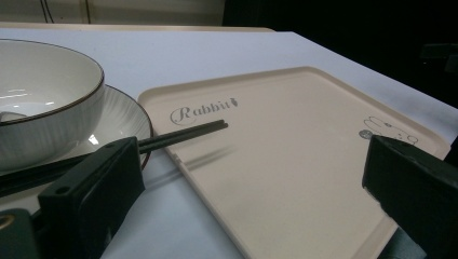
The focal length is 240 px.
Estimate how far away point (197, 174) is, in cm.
20.7
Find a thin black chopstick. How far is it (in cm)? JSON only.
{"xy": [17, 180], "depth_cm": 12.8}
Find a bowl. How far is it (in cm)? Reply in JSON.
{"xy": [51, 78], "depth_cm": 19.0}
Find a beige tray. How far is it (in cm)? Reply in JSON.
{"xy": [272, 169], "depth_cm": 23.3}
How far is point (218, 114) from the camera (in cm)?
28.6
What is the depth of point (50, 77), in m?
0.19
